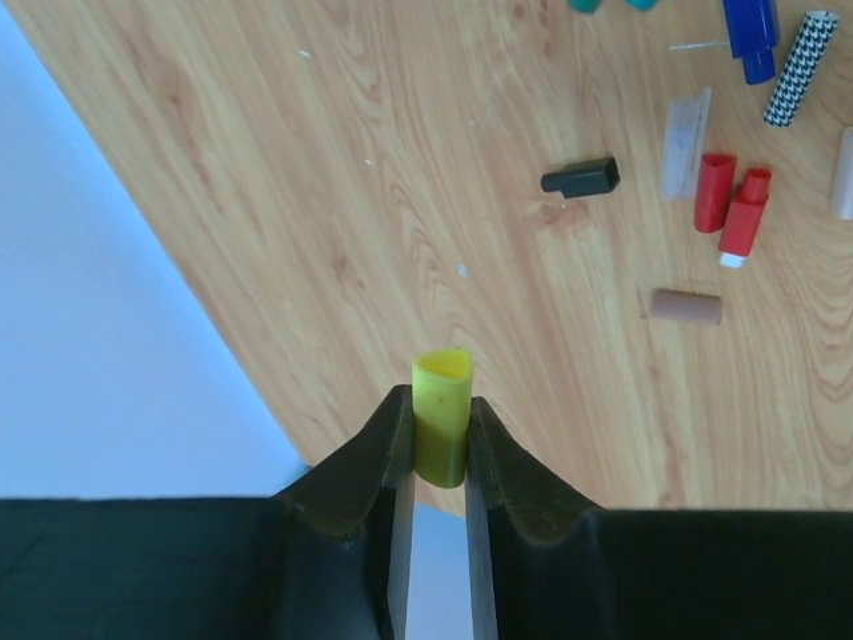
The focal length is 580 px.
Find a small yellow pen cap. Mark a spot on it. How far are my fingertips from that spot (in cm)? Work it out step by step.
Where the fingertips would meet: pixel (439, 397), depth ≈ 14.9 cm
Small yellow pen cap: pixel (443, 415), depth ≈ 12.6 cm
Forward = object depth − fingertip depth = 12.6 − 14.9 = -2.3 cm
Right of the fingertips ≈ 0.1 cm
Down from the fingertips ≈ 0.1 cm
Straight-line distance = √(forward² + right² + down²) = √((-2.3)² + 0.1² + 0.1²) = 2.3 cm
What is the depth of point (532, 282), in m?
0.319
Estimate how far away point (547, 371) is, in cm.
35.9
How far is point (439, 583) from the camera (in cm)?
56.6
